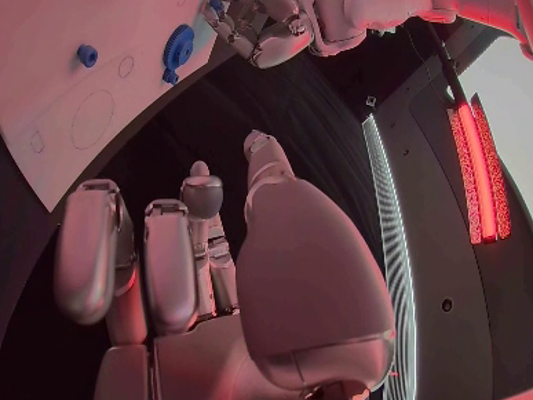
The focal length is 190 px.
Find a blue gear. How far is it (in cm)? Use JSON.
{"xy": [178, 47], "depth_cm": 21.9}
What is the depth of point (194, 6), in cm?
20.4
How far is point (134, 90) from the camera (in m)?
0.203
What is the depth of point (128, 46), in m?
0.149
